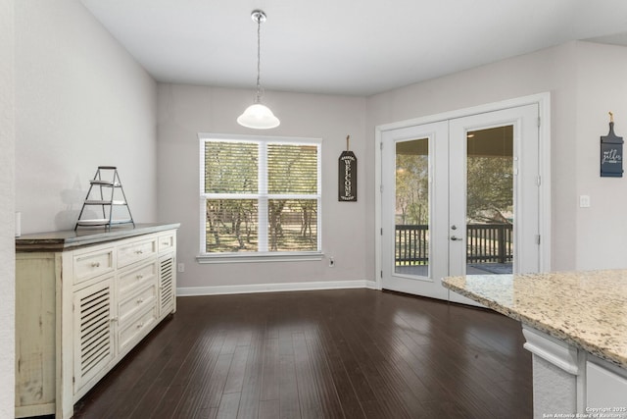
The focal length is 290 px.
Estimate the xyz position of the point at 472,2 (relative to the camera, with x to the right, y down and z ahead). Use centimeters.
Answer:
(133, -173, 243)

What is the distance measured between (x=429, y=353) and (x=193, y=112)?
3990 mm

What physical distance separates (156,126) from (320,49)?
242 cm

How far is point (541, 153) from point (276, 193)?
3211mm

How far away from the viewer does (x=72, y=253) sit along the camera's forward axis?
5.57 ft

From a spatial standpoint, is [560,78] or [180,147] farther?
[180,147]

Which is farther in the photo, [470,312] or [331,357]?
[470,312]

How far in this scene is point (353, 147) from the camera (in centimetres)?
441

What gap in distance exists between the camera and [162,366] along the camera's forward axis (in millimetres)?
2230

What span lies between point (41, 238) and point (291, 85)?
3.30 m

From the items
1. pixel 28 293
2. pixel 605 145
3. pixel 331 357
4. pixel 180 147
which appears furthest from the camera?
pixel 180 147

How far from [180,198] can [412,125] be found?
3354 mm

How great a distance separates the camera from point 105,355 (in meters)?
2.03

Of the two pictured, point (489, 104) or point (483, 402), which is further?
point (489, 104)

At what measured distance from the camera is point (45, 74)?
6.80ft

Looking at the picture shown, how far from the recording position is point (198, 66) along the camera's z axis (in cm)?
349

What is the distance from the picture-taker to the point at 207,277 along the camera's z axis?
405 centimetres

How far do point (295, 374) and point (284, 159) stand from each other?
9.43 feet

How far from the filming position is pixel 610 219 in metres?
3.01

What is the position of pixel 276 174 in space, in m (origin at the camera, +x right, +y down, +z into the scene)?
(-0.53, -0.51, 4.21)

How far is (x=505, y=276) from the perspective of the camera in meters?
1.21

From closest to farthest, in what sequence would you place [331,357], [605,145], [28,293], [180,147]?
[28,293]
[331,357]
[605,145]
[180,147]

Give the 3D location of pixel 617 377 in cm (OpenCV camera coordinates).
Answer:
(64, 35, 61)
